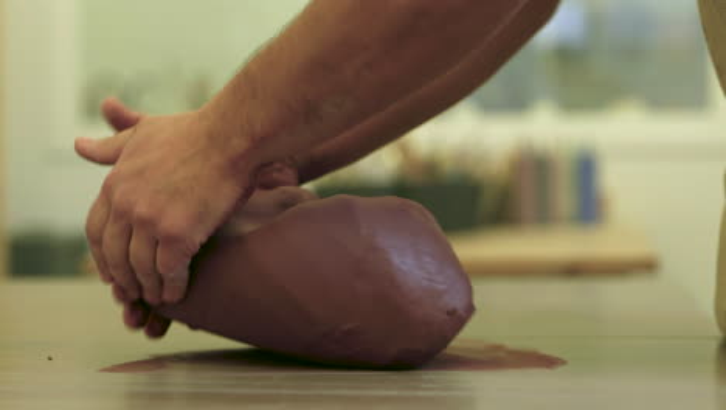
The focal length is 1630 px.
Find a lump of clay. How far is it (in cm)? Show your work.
Pixel: (332, 284)
Opposite edges: (159, 309), (469, 284)
Span in the image = sqrt((469 - 159)^2 + (309 - 284)^2) = 311 px
Actual span ≈ 22.6 cm
Distance = focal length * actual span / span in the image = 1630 * 22.6 / 311 = 118.5 cm
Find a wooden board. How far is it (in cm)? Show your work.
Pixel: (554, 250)
Opposite edges: (455, 250), (655, 252)
Span in the image = sqrt((655 - 455)^2 + (252 - 250)^2) = 200 px
Actual span ≈ 30.8 cm
Distance = focal length * actual span / span in the image = 1630 * 30.8 / 200 = 251.0 cm
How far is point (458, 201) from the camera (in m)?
2.881
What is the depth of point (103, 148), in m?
1.243
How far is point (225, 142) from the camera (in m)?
1.130
